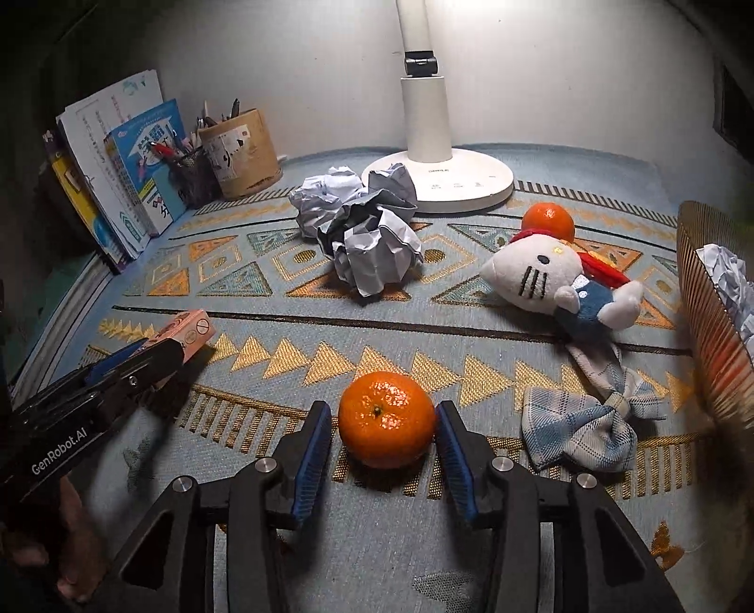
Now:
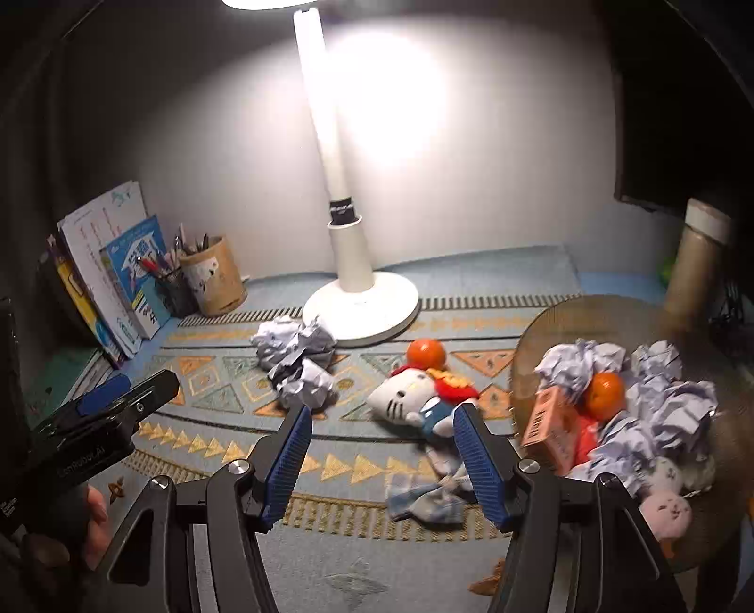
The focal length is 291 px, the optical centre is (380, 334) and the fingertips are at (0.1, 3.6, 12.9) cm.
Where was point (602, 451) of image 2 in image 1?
out of view
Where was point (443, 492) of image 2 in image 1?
[616, 419]
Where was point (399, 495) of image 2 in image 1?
[548, 425]
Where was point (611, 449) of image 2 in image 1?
out of view
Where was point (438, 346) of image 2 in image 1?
[567, 216]
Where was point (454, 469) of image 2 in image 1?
[620, 383]
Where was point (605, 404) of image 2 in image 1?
out of view
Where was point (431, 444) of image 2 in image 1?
[578, 346]
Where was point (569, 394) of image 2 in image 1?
[729, 305]
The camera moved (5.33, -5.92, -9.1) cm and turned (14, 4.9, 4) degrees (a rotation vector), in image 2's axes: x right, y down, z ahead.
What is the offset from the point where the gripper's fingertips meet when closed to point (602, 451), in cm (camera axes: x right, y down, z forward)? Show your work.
In image 1: out of view, so can't triangulate
Depth: about 14.9 cm
Right of the camera: about 15.7 cm
Down from the camera: about 8.3 cm
Offset = (right, down, depth) - fingertips = (15.7, 8.3, 14.9) - (0.1, 3.6, 12.9) = (15.6, 4.7, 2.0) cm
Between the fingers? no
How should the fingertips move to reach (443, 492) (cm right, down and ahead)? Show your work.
In image 1: (616, 419)
Lens distortion: too large to triangulate
Depth: about 18.0 cm
Right of the camera: about 4.4 cm
Down from the camera: about 11.1 cm
Offset = (right, down, depth) - fingertips = (4.4, 11.1, 18.0) - (0.1, 3.6, 12.9) = (4.3, 7.5, 5.1) cm
Between the fingers? no
